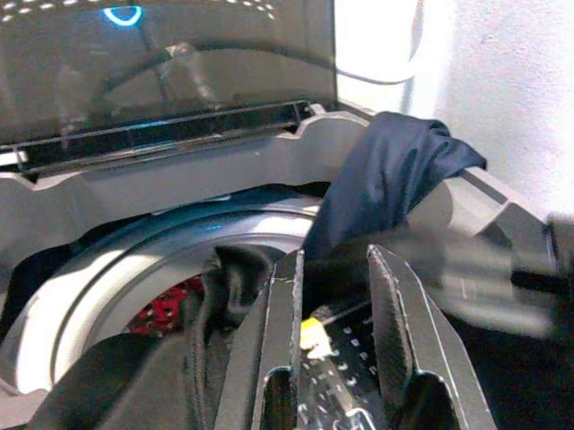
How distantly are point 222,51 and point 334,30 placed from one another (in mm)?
144

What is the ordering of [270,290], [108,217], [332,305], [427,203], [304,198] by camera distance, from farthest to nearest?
[304,198], [108,217], [427,203], [332,305], [270,290]

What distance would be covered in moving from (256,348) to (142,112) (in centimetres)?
40.1

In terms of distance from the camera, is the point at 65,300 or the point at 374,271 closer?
the point at 374,271

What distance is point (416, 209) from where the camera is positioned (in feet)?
1.13

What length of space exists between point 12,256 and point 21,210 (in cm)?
4.5

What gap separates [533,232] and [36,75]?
466mm

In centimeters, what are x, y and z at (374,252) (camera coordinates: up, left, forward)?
(-1.1, -2.4, 10.0)

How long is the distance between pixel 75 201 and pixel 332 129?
0.998 ft

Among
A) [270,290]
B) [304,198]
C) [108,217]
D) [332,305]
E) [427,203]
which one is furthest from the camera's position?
[304,198]

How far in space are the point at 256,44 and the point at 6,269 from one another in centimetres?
34.9

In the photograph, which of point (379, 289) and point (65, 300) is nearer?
point (379, 289)

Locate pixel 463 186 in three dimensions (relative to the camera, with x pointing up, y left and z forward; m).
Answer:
(0.024, -0.154, 0.319)

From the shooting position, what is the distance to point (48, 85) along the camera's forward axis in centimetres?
36.1

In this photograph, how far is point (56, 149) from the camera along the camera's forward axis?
1.234 ft

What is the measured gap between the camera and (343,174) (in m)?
0.39

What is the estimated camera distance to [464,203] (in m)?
0.30

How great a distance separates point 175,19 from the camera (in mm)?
383

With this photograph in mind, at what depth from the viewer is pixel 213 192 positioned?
1.511ft

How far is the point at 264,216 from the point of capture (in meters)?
0.52

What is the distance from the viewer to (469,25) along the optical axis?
0.66 meters

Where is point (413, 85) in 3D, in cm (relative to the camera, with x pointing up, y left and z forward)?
(25.4, -24.4, 71.1)

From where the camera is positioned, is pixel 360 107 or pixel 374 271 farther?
pixel 360 107
